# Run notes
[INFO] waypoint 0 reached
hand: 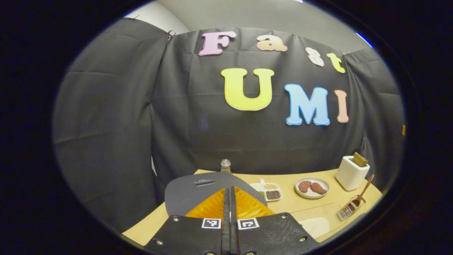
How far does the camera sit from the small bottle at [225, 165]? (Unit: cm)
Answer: About 54.8 cm
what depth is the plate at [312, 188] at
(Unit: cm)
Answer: About 41.7 cm
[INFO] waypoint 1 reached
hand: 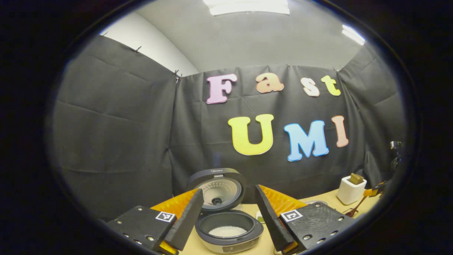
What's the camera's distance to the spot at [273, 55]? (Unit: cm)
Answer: About 210.1 cm
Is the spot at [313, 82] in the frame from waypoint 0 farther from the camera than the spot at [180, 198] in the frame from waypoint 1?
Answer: Yes
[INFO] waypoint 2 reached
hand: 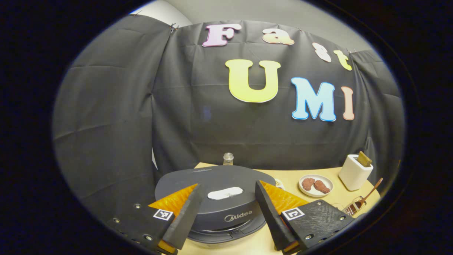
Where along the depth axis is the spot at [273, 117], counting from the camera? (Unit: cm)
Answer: About 64.5 cm
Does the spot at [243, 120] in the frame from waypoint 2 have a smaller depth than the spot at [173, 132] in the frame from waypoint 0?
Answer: Yes
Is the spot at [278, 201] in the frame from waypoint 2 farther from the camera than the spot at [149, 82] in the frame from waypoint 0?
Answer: No
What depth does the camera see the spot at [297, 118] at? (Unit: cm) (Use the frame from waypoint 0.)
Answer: About 64.6 cm
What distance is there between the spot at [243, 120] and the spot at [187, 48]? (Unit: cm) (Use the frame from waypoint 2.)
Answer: About 78.5 cm
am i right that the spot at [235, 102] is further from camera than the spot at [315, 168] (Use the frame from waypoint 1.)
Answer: Yes
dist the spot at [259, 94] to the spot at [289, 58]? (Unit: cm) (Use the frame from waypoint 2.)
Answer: About 39.0 cm
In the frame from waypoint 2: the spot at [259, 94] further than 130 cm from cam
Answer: No
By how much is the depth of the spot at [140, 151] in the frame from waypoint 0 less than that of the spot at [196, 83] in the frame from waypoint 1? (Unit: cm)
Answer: 51.2 cm
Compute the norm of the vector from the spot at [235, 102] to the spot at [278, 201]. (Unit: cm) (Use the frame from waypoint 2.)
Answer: About 63.3 cm
